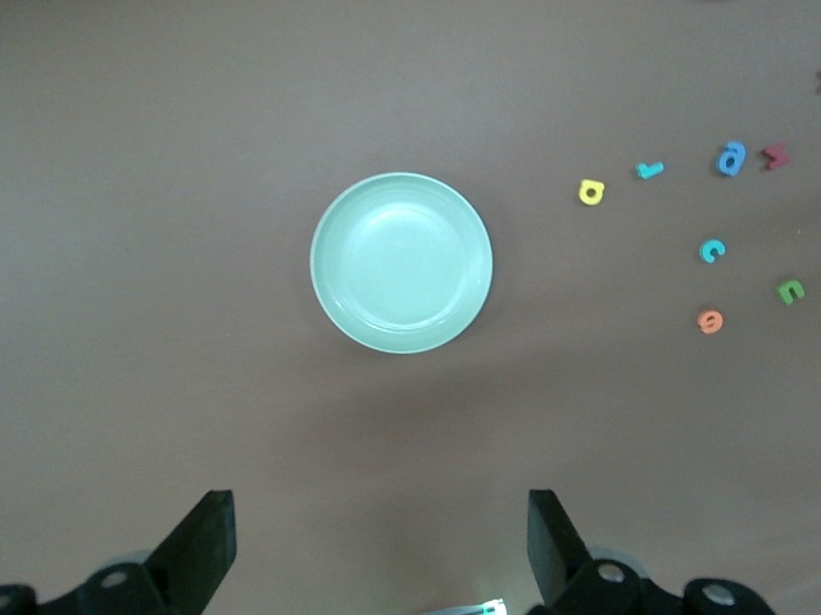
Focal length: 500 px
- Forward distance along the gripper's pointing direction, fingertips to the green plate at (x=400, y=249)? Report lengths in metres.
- 0.402 m
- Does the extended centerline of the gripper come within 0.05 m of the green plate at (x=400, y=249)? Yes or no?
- No
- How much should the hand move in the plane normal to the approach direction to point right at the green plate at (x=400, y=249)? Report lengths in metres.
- Left by 0.006 m / up by 0.099 m
